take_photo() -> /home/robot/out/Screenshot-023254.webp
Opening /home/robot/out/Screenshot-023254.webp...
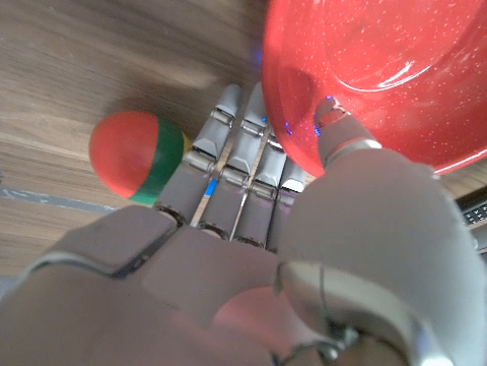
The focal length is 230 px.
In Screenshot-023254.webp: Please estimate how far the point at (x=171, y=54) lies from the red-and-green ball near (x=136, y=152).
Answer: 2.3 inches.
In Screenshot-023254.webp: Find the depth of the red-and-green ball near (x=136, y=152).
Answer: 5.4 inches.
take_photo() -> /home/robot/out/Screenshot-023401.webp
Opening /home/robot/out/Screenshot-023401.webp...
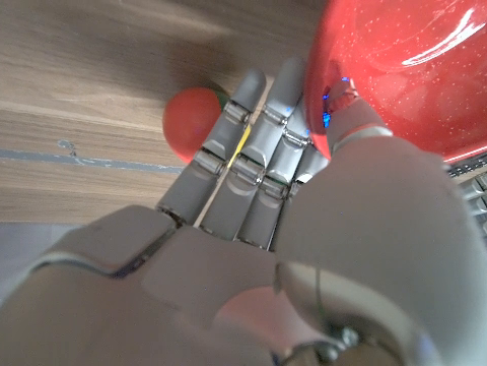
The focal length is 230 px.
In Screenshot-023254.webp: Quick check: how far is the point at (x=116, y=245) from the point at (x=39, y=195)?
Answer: 9.5 inches.
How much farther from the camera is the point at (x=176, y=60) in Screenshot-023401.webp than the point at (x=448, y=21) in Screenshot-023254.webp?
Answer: 1.7 inches.
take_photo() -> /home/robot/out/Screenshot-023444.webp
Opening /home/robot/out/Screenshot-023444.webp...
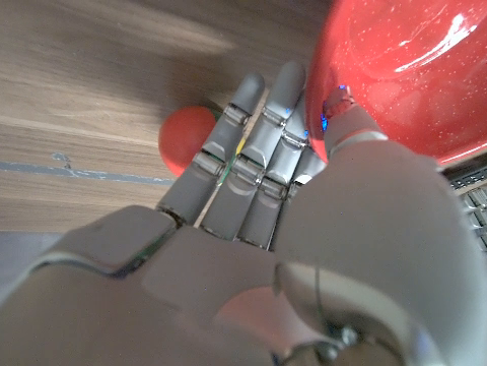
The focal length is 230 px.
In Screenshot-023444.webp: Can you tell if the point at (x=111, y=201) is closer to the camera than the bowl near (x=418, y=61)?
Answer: No.
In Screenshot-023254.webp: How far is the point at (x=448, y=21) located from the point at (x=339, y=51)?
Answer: 2.4 inches.
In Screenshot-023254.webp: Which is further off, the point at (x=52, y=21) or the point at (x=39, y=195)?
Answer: The point at (x=39, y=195).
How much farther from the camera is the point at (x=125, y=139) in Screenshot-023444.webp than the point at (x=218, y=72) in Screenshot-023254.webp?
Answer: 2.8 inches.
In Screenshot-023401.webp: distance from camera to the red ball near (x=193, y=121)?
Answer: 6.1 inches.
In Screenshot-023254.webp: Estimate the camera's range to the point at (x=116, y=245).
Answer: 2.5 inches.
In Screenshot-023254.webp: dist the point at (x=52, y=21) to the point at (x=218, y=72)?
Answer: 3.5 inches.
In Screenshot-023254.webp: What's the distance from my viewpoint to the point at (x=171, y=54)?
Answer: 5.6 inches.
